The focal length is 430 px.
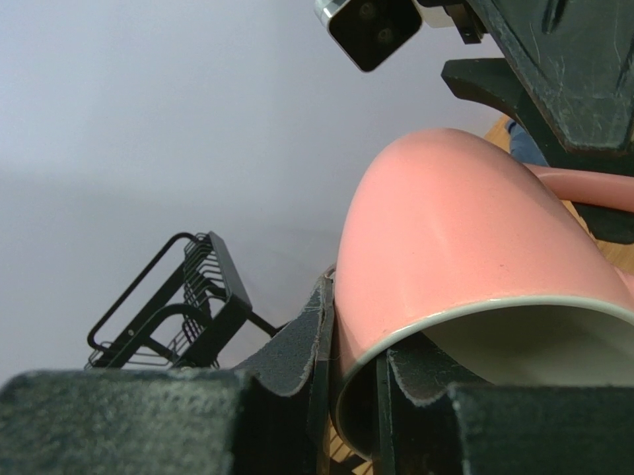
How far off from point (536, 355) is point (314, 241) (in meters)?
0.56

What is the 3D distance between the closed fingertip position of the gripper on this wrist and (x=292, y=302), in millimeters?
552

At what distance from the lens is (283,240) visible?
2.196 ft

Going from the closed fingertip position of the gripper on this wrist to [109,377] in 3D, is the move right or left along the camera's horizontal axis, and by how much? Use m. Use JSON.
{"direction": "left", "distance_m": 0.030}

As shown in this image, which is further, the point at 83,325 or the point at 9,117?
the point at 83,325

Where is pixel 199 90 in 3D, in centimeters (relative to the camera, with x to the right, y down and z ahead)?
(-15.7, -20.0, 59.9)

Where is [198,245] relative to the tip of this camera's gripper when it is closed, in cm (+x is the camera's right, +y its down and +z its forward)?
(-14.9, -1.1, 36.4)

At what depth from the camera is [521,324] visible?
0.438 feet

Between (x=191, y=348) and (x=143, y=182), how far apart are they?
398mm

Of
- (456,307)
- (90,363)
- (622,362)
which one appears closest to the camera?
(456,307)

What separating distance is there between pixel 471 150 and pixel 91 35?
0.59 m

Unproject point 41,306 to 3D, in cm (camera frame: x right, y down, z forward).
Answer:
(-36.7, 9.3, 60.6)

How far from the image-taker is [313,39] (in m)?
0.62

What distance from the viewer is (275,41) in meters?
0.61

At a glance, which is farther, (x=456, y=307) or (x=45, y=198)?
(x=45, y=198)

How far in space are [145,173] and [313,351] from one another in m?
0.58

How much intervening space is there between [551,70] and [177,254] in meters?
0.48

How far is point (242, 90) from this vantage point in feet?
2.01

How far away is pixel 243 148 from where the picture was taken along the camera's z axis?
24.75 inches

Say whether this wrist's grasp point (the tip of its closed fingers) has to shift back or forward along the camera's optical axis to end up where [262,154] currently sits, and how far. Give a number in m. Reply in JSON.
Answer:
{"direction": "forward", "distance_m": 0.488}

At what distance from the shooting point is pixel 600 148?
0.288 feet

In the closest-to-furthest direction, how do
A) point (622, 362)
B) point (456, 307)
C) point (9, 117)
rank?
1. point (456, 307)
2. point (622, 362)
3. point (9, 117)

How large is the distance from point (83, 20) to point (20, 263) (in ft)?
1.05

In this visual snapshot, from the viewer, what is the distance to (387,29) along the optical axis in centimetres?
21.8

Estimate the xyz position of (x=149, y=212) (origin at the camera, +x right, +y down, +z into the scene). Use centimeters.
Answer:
(-22.9, -3.5, 61.5)

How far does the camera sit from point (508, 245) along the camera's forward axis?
0.09 meters
